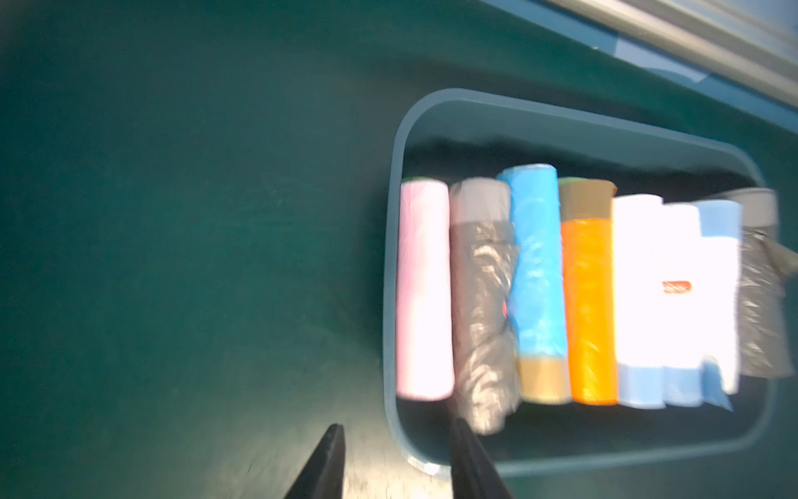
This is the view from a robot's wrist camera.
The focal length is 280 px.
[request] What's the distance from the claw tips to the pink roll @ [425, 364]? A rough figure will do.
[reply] Around 8 cm.
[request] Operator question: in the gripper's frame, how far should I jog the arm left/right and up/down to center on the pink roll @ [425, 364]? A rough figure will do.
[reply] Right 2 cm, then down 4 cm.
